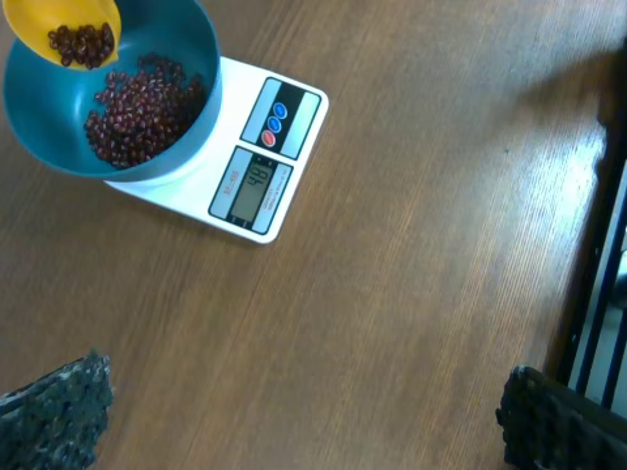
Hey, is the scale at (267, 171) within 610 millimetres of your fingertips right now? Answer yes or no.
Yes
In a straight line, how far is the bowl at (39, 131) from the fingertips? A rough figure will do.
roughly 338 millimetres
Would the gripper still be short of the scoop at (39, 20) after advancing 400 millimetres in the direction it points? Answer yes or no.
No
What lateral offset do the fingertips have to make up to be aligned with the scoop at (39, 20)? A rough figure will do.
Maybe 179 millimetres to the left.
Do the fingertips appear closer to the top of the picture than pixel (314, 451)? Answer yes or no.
Yes.
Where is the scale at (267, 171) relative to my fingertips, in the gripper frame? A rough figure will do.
Move 41 millimetres to the left, 43 millimetres down and 294 millimetres forward.
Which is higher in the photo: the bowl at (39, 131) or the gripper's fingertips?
The bowl at (39, 131) is higher in the photo.
